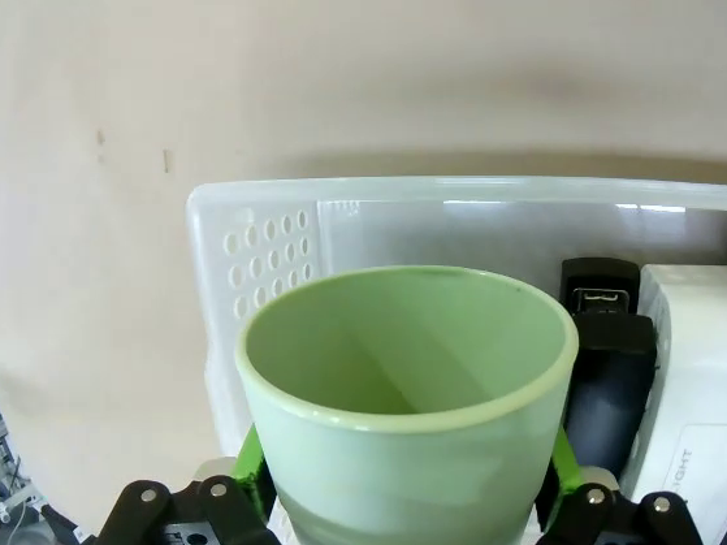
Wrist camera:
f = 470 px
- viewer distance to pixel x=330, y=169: 21.3 centimetres
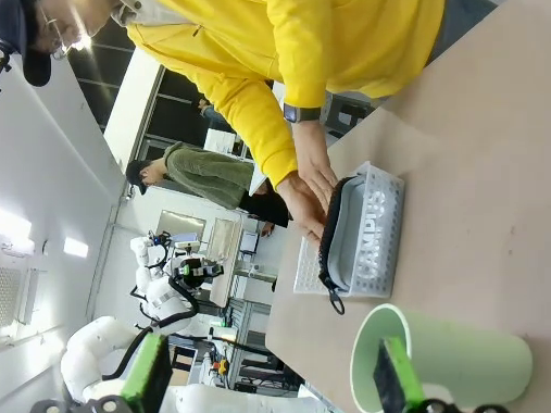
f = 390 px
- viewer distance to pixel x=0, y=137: 216.9 centimetres
